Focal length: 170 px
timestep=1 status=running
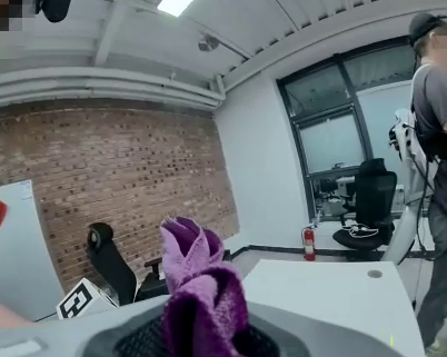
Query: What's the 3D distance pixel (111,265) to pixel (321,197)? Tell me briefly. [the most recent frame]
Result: Looks like 2.61 m.
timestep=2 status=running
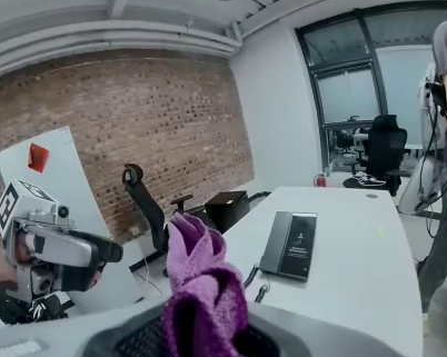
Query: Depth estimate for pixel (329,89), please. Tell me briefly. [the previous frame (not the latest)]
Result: Close to 2.09 m.
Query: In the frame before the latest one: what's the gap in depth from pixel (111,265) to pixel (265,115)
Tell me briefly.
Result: by 1.48 m
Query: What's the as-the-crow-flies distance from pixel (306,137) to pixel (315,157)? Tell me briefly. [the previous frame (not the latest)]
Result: Best guess: 0.31 m.
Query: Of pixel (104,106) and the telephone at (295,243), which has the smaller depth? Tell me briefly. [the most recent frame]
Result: Pretty sure it's the telephone at (295,243).
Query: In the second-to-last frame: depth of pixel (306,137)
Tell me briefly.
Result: 2.34 m or so.
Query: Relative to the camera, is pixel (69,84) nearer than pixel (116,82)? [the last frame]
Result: Yes.
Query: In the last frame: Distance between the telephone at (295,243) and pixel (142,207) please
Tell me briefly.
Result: Roughly 1.07 m.
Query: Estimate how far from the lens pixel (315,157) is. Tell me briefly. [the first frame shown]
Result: Somewhere near 2.28 m.
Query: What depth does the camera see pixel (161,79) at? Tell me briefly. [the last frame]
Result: It's about 1.93 m away.
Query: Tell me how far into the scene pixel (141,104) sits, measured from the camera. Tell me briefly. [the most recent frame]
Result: Depth: 1.75 m.
